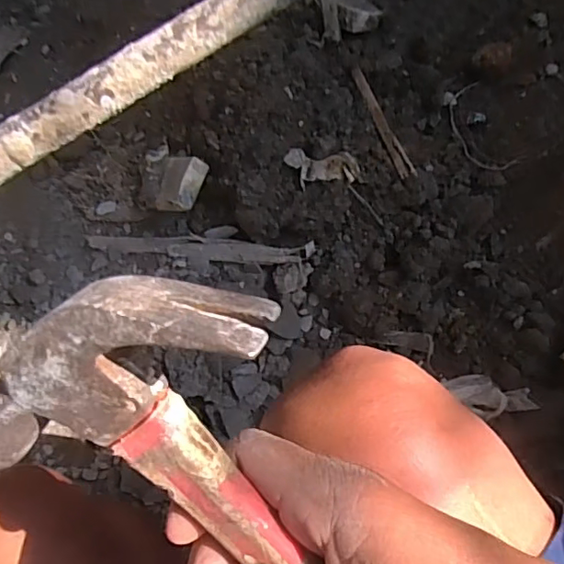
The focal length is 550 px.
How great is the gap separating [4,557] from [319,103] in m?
0.525

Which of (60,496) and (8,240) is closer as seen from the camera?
(60,496)

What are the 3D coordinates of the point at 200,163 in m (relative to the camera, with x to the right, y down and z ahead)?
(-0.093, -0.136, 0.639)

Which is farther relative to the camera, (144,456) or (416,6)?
(416,6)

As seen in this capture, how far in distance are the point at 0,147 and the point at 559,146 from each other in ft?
1.889

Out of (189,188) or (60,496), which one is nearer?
(60,496)

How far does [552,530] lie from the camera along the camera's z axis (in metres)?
0.271

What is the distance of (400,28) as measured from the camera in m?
0.716

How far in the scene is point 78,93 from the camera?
0.308 meters

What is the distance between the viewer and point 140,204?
0.698 meters

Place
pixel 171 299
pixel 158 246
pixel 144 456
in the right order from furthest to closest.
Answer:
pixel 158 246
pixel 144 456
pixel 171 299

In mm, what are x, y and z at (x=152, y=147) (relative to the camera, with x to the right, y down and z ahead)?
(-162, -168, 700)

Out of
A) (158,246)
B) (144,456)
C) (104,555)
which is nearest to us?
(144,456)

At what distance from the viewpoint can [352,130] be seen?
0.646 metres

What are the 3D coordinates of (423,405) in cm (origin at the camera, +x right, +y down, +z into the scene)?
(6.9, 6.0, 26.7)

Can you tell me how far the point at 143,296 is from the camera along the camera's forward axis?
0.171 m

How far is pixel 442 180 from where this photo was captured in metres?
0.656

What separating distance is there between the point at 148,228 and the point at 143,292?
56.5cm

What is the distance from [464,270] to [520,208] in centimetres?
9.3

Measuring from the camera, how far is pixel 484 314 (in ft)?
2.140

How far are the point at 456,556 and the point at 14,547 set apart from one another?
263 millimetres

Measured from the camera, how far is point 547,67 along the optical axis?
663 millimetres

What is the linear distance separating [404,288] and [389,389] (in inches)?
15.86
